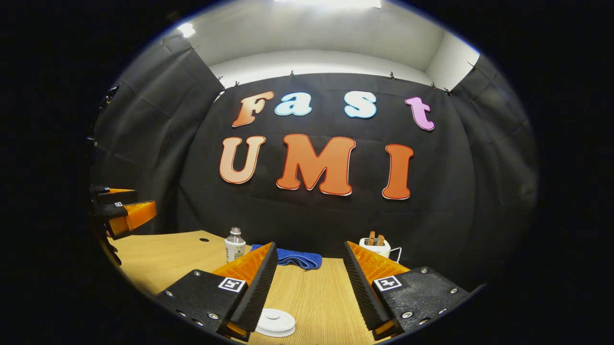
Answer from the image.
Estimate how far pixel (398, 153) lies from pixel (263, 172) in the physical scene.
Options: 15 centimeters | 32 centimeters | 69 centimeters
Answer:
69 centimeters
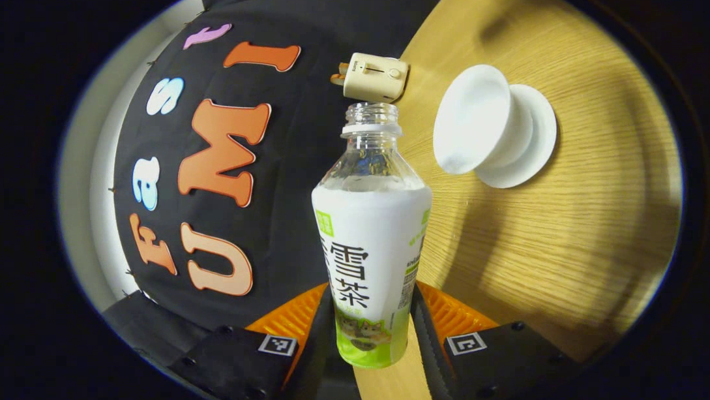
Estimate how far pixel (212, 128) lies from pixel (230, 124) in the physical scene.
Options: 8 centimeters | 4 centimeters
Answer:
8 centimeters
